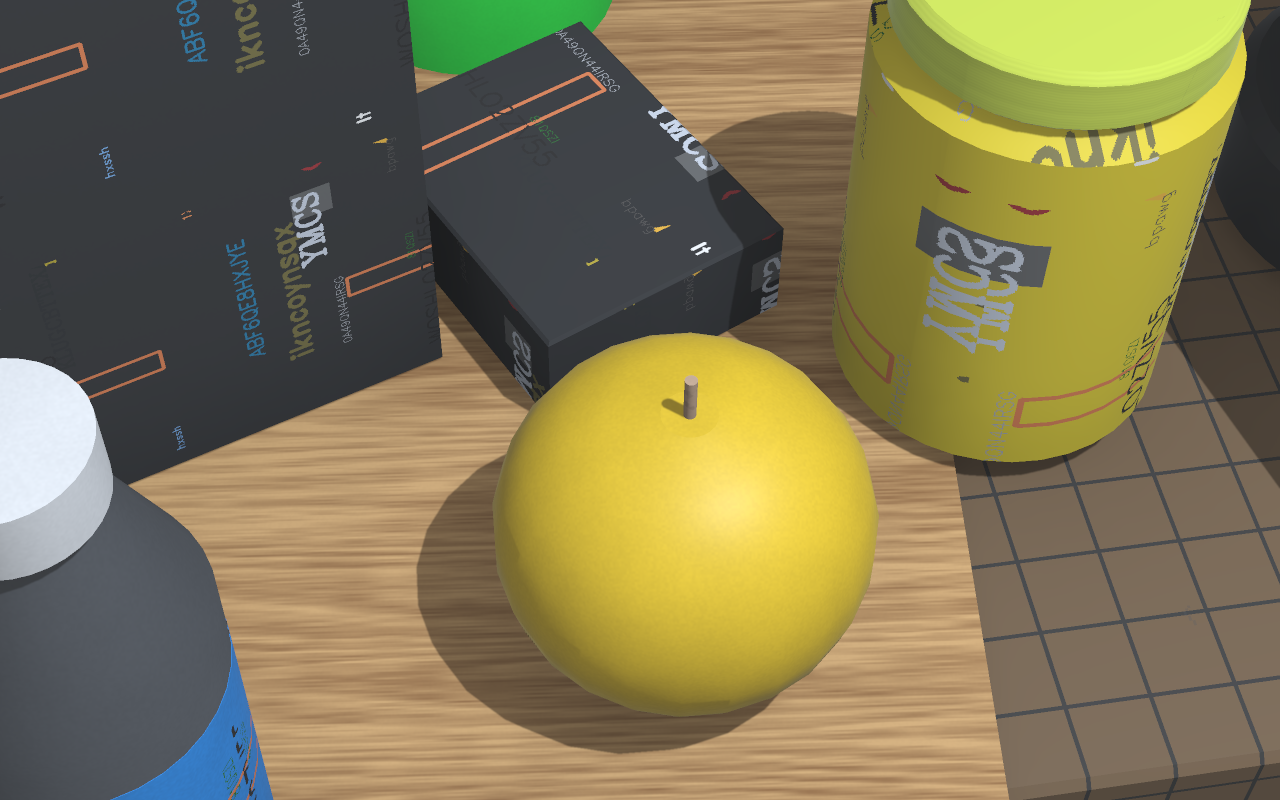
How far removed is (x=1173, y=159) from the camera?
41.2 cm

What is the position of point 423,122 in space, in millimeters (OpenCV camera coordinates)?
(-52, -67, 514)

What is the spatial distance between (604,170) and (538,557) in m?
0.130

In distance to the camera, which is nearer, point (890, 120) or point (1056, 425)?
point (890, 120)

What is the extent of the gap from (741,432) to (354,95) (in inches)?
4.17

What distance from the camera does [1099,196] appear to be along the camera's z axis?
0.413 meters

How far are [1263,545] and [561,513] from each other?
0.172m

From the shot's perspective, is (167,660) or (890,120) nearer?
(167,660)

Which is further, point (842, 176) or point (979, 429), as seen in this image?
point (842, 176)

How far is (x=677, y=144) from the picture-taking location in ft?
1.673

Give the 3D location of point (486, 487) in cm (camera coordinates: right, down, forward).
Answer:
(-3.5, 2.0, 48.1)

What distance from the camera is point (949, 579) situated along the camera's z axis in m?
0.467

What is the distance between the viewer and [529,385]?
493 millimetres

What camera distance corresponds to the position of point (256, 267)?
17.73 inches

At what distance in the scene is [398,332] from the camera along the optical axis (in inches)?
19.26

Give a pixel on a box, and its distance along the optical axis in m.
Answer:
(583, 211), 0.496 m

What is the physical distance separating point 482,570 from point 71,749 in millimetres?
158

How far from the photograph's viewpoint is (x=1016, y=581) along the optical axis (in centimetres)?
47.0
